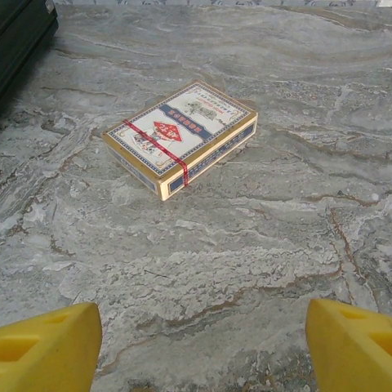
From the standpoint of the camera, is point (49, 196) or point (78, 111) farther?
point (78, 111)

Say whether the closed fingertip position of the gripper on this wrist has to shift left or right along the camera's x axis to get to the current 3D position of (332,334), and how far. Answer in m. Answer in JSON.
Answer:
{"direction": "right", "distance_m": 0.031}

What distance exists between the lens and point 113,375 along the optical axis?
137mm

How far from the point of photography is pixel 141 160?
0.190 m

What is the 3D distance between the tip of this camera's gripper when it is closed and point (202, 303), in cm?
6.4

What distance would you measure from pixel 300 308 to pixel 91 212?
0.125m

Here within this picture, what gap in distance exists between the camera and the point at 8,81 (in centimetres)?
23.8

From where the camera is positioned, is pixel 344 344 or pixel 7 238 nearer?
pixel 344 344

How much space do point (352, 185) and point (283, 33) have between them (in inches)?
7.98

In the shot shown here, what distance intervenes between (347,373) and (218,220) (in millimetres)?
120

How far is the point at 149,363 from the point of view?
0.139m

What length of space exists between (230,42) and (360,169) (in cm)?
18.5

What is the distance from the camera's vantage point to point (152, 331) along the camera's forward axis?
14.7cm

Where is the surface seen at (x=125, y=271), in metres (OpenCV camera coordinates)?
(-0.037, 0.039, 0.166)

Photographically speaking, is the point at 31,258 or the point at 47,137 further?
the point at 47,137

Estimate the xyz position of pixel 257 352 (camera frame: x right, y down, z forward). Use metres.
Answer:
(0.028, 0.070, 0.141)

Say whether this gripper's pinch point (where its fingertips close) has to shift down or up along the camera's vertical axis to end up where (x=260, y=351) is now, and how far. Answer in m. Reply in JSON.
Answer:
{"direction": "down", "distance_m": 0.034}

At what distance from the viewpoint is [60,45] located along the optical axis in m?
0.311

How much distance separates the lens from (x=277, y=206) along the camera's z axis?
7.48 inches

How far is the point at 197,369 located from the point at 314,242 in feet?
0.294

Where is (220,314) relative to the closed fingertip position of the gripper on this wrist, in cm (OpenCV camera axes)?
(1.0, 2.1, 5.9)

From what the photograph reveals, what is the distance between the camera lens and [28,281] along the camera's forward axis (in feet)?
0.535

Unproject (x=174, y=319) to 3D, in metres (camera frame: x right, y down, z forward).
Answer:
(-0.010, 0.058, 0.151)

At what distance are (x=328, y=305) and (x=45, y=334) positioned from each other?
0.230ft

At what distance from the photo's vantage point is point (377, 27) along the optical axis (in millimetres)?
331

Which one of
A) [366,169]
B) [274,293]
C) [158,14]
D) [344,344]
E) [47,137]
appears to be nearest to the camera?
[344,344]

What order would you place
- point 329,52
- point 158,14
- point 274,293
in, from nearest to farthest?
point 274,293 → point 329,52 → point 158,14
